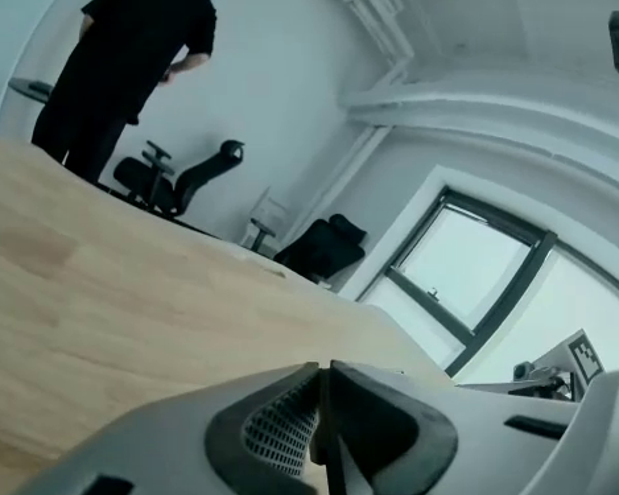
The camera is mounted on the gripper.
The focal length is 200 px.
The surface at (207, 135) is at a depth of 1.53 m.
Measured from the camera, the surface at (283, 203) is 2.14 m away.
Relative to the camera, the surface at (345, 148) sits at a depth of 2.14 m.
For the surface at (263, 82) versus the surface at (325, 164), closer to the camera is the surface at (263, 82).
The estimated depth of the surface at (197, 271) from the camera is 0.29 m.
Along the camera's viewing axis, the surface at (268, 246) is 1.94 m out.
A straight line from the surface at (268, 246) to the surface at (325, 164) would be 1.09 m long.
